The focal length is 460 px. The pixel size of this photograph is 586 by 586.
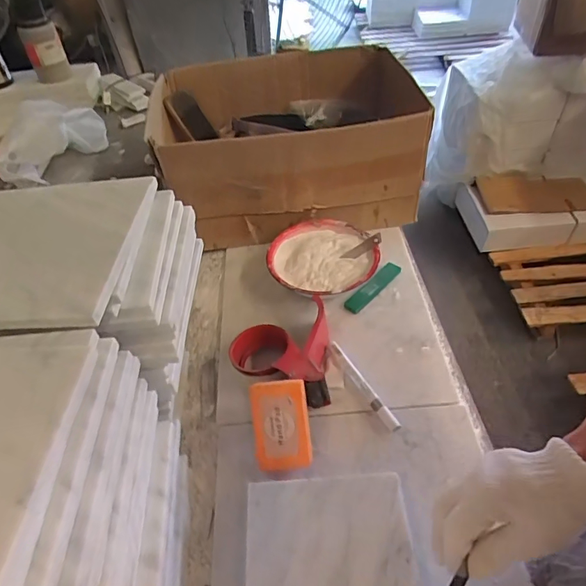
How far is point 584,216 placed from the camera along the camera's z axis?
1.542 m

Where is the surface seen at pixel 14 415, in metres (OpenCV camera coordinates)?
(-0.151, 0.066, 0.250)

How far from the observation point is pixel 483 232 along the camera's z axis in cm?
158.5

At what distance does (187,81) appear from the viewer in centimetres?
91.1

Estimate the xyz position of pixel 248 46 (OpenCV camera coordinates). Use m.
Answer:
(-0.171, -0.939, 1.756)

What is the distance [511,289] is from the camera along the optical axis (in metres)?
1.519

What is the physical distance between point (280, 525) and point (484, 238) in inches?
54.94

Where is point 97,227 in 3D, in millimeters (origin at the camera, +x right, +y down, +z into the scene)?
(-152, -51, 359)

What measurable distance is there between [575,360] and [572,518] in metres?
1.265

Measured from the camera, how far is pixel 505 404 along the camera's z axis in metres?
1.271

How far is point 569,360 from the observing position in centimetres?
141.1

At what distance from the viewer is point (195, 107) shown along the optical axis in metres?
0.891

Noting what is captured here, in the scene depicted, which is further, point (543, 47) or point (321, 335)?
point (543, 47)

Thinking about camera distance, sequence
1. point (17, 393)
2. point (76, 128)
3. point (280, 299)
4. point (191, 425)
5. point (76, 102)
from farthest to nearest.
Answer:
point (76, 102) → point (76, 128) → point (280, 299) → point (191, 425) → point (17, 393)

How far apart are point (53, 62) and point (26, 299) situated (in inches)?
48.48

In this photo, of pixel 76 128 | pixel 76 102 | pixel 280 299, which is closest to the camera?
pixel 280 299

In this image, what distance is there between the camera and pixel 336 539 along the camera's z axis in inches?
16.72

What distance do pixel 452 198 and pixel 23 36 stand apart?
1.482m

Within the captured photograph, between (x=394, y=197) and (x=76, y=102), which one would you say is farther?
(x=76, y=102)

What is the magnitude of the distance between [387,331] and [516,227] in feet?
3.797

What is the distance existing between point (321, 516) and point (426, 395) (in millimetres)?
216

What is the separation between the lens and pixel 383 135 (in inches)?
26.27

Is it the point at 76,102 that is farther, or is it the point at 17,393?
the point at 76,102
